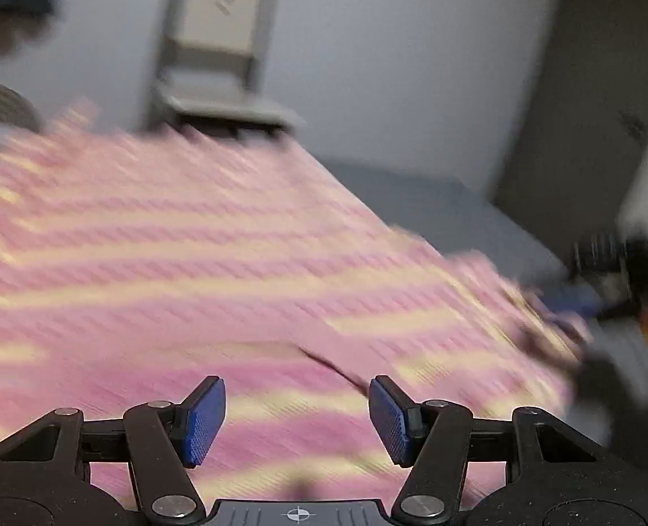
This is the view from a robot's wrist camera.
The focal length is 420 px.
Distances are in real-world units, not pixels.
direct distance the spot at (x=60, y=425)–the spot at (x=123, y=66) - 1615 millimetres
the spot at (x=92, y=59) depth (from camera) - 1256 millimetres
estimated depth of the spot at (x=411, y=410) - 110 millimetres
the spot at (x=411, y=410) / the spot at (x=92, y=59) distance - 1632 millimetres
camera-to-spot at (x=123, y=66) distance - 1329 millimetres
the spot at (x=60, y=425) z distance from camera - 79 millimetres
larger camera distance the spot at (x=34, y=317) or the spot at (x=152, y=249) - The spot at (x=152, y=249)
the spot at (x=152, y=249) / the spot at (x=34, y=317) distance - 111 millimetres
